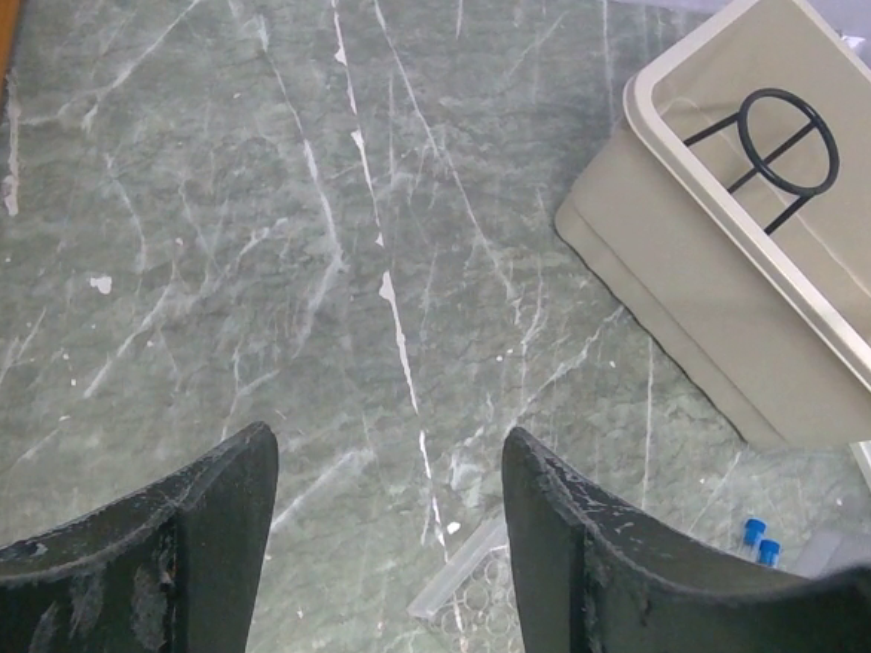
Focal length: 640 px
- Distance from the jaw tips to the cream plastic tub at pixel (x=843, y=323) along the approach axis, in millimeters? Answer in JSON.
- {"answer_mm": 165}
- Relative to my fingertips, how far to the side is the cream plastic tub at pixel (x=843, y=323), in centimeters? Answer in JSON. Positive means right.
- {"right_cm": 24.7}
